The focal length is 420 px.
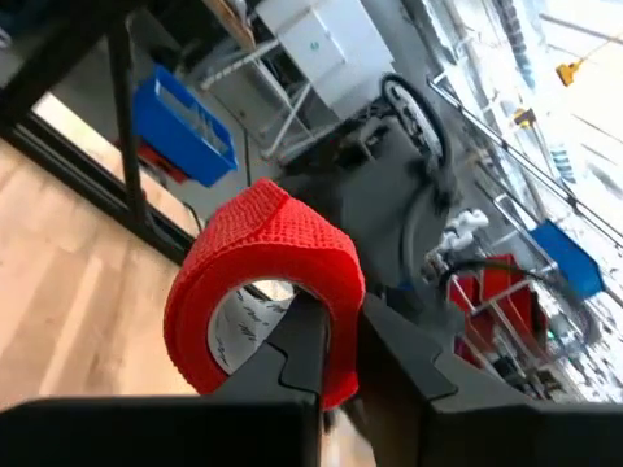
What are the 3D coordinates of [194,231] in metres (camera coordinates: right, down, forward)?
(-0.230, -0.004, 0.813)

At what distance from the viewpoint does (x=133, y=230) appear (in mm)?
661

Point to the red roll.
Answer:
(261,286)

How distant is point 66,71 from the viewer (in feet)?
1.67

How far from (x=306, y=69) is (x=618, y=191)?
351.8 cm

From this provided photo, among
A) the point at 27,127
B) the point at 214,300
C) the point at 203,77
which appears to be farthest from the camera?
the point at 203,77

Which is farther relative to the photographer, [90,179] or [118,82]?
[90,179]

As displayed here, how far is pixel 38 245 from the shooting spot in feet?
1.63

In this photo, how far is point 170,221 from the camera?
2.429 ft

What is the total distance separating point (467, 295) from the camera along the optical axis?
3185 millimetres

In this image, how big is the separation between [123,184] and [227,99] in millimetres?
4415

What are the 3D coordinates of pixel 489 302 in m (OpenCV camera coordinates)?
(1.290, 0.504, 3.058)

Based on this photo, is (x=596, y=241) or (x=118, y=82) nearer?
(x=118, y=82)

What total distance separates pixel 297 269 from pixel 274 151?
506.8cm

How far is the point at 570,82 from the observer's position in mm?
1768

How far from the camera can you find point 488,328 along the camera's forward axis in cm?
326.1

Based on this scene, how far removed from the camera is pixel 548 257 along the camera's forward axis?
9.872 feet

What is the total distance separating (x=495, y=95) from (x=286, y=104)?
2.36m
